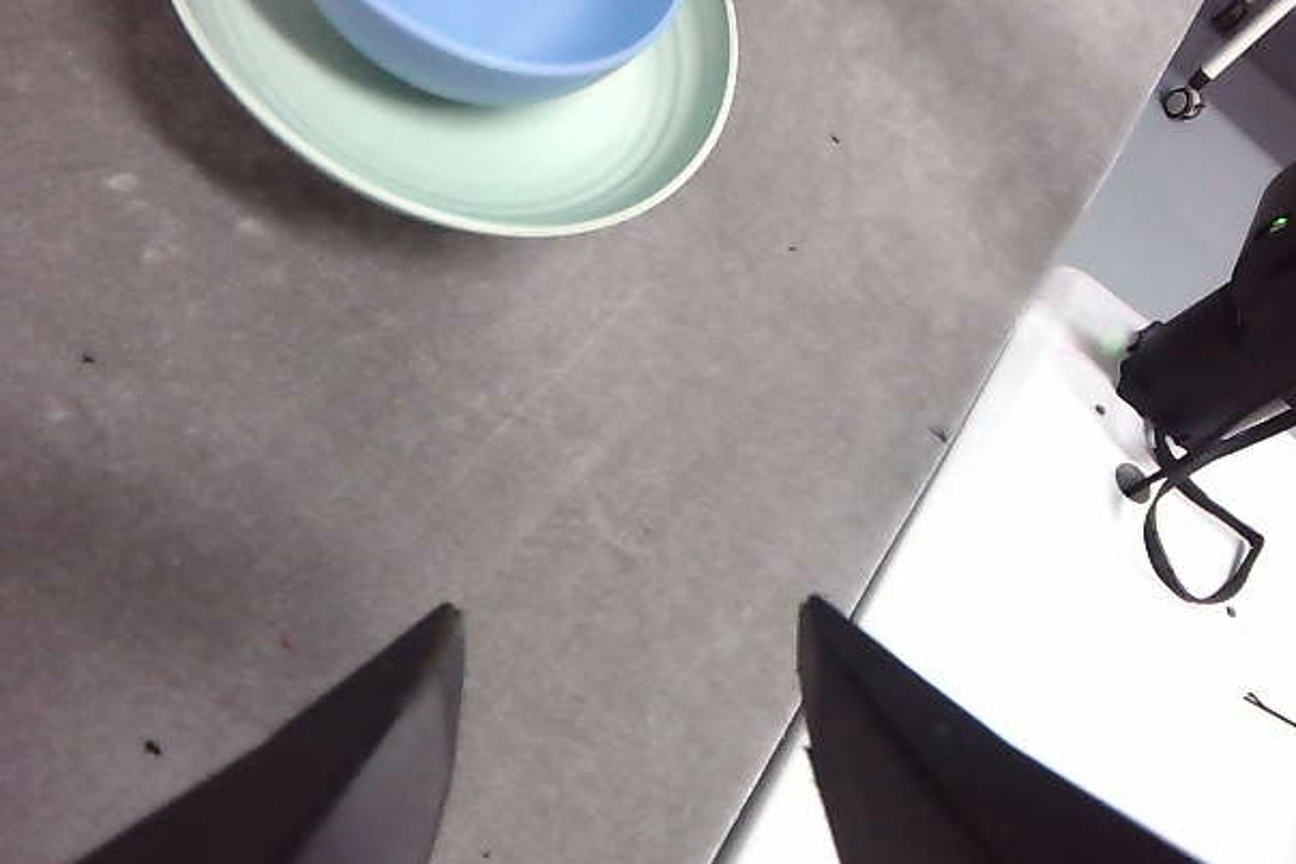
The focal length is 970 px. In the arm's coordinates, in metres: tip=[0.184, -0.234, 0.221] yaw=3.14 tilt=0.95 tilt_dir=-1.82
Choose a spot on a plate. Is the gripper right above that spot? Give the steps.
Plate: pixel (513, 146)
Where the gripper would land: (426, 839)
Error right in the picture ≈ 0.007 m
Error up in the picture ≈ 0.260 m
Picture right, in the arm's axes = (cos(yaw), sin(yaw)) = (cos(3.14), sin(3.14)) = (-1.000, 0.002)
Picture up, in the arm's axes = (-sin(yaw), cos(yaw)) = (-0.002, -1.000)
Move = error right * picture right + error up * picture up = 0.007 * (-1.000, 0.002) + 0.260 * (-0.002, -1.000) = (-0.008, -0.260) m
New position = tip + move = (0.184, -0.234) + (-0.008, -0.260) = (0.176, -0.494) m
Length of the move = sqrt((-0.008)^2 + (-0.260)^2) = 0.260 m
Lined up (within 0.02 m)? 0.260 >= 0.02, so no
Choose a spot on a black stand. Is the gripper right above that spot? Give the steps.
Black stand: pixel (1219, 363)
Where the gripper would land: (426, 839)
Error right in the picture ≈ 0.323 m
Error up in the picture ≈ 0.199 m
Picture right, in the arm's axes = (cos(yaw), sin(yaw)) = (cos(3.14), sin(3.14)) = (-1.000, 0.002)
Picture up, in the arm's axes = (-sin(yaw), cos(yaw)) = (-0.002, -1.000)
Move = error right * picture right + error up * picture up = 0.323 * (-1.000, 0.002) + 0.199 * (-0.002, -1.000) = (-0.323, -0.198) m
New position = tip + move = (0.184, -0.234) + (-0.323, -0.198) = (-0.139, -0.432) m
Length of the move = sqrt((-0.323)^2 + (-0.198)^2) = 0.379 m
Lined up (within 0.02 m)? 0.379 >= 0.02, so no
